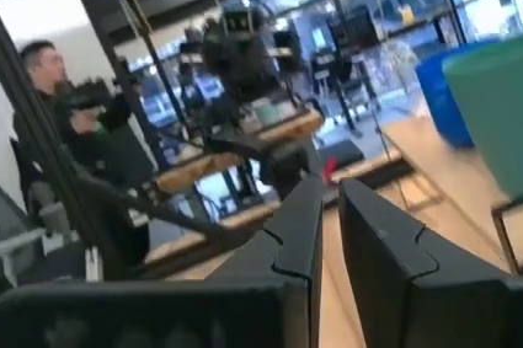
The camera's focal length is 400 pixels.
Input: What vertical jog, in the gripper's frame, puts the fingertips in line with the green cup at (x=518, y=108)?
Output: 0.8 in down.
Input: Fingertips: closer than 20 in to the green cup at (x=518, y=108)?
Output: Yes.
